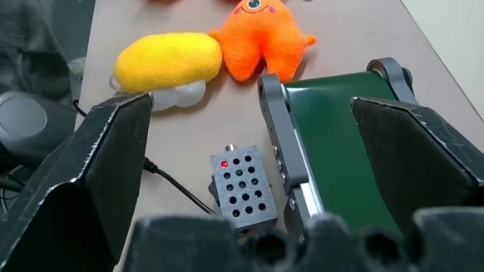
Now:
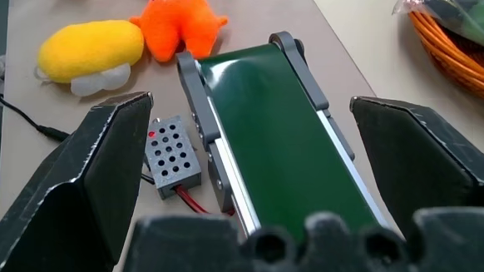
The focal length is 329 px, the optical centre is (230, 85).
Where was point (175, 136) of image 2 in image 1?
[251, 169]
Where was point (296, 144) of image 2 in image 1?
hidden
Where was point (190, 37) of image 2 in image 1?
[273, 56]
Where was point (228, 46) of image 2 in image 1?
[313, 69]
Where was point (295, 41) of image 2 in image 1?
[403, 70]
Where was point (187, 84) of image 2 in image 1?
[270, 111]
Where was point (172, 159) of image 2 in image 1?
[246, 197]
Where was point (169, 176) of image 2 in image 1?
[241, 218]
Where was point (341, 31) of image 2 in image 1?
[451, 60]
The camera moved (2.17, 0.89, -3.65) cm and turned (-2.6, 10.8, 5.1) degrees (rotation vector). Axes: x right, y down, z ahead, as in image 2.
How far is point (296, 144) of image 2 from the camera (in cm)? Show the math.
Same point in image 1: hidden, so can't triangulate
Depth by eye ≈ 26.1 cm
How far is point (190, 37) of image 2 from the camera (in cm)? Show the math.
Same point in image 1: (273, 56)
Lens distortion: small
Corrected for the turn = (273, 56) rotated by (2.6, -10.8, -5.1) degrees = (207, 40)
Parallax in x = 207 − 190 = 17 px
Pixels from centre = 207 − 230 = -23 px
Depth = (focal length × move right − pixels from centre × move ahead) / parallax = (329 × 2.17 − (-23) × (-3.65)) / 17 = (713.93 − 83.95) / 17 = 629.98 / 17 = 37.1 cm
